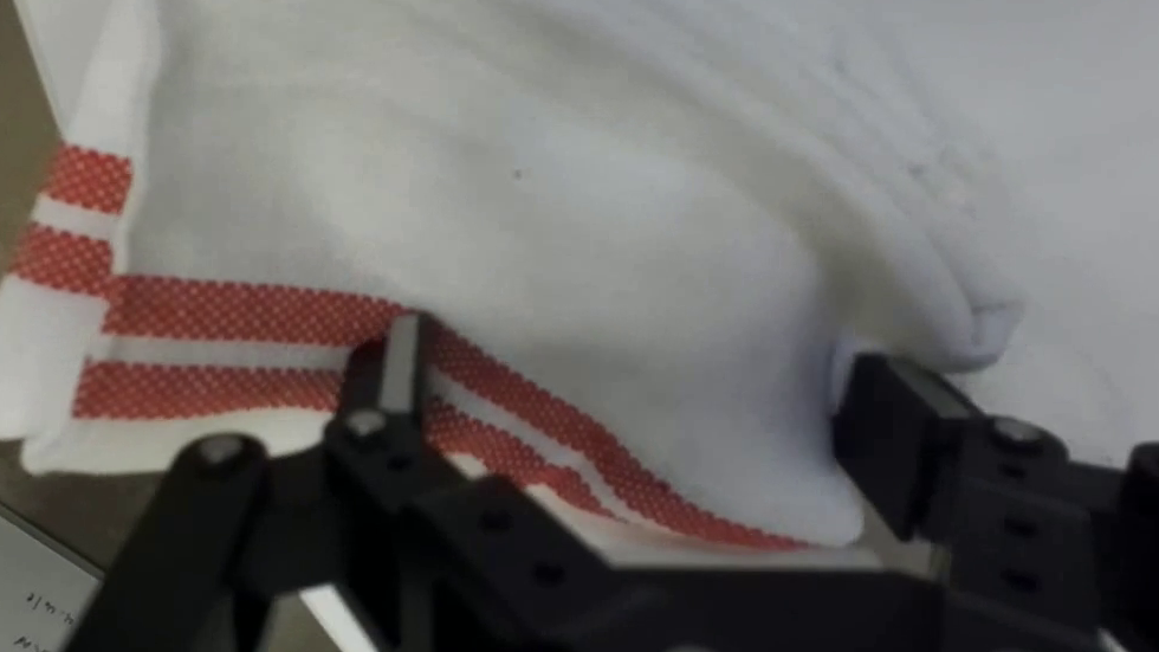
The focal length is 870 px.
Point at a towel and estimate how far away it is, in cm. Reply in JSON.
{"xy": [471, 101], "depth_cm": 14.9}
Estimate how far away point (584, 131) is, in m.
0.15
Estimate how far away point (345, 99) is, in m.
0.15
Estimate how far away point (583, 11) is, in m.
0.14
